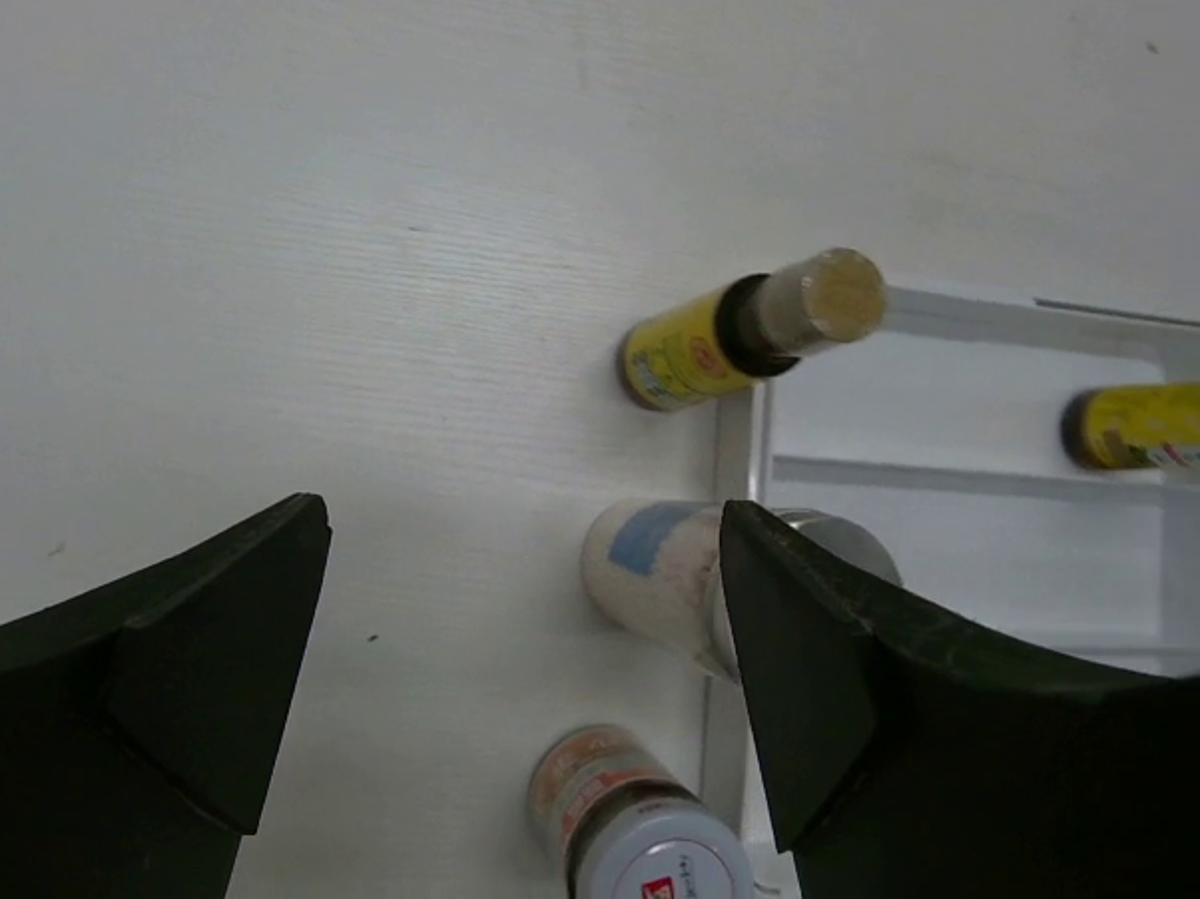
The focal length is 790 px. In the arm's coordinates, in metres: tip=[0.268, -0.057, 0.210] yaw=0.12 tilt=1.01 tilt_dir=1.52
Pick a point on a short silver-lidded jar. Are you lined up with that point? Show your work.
Short silver-lidded jar: pixel (622, 820)
Where the gripper would land if lowered straight down: (422, 511)
Offset right in the picture ≈ 0.061 m
Offset up in the picture ≈ -0.104 m
Picture right, in the arm's axes = (cos(yaw), sin(yaw)) = (cos(0.12), sin(0.12)) = (0.993, 0.120)
Picture up, in the arm's axes = (-sin(yaw), cos(yaw)) = (-0.120, 0.993)
Move = offset right * picture right + offset up * picture up = 0.061 * (0.993, 0.120) + (-0.104) * (-0.120, 0.993) = (0.073, -0.096) m
Target = tip + move = (0.268, -0.057) + (0.073, -0.096) = (0.341, -0.153) m
Length of the move = sqrt(0.073^2 + (-0.096)^2) = 0.121 m
Lined up (within 0.02 m)? 0.121 >= 0.02, so no
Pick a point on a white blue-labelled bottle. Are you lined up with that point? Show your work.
White blue-labelled bottle: pixel (672, 569)
Where the gripper would land if lowered straight down: (422, 511)
Offset right in the picture ≈ 0.071 m
Offset up in the picture ≈ -0.018 m
Picture right, in the arm's axes = (cos(yaw), sin(yaw)) = (cos(0.12), sin(0.12)) = (0.993, 0.120)
Picture up, in the arm's axes = (-sin(yaw), cos(yaw)) = (-0.120, 0.993)
Move = offset right * picture right + offset up * picture up = 0.071 * (0.993, 0.120) + (-0.018) * (-0.120, 0.993) = (0.073, -0.009) m
Target = tip + move = (0.268, -0.057) + (0.073, -0.009) = (0.341, -0.066) m
Length of the move = sqrt(0.073^2 + (-0.009)^2) = 0.074 m
Lined up (within 0.02 m)? 0.074 >= 0.02, so no
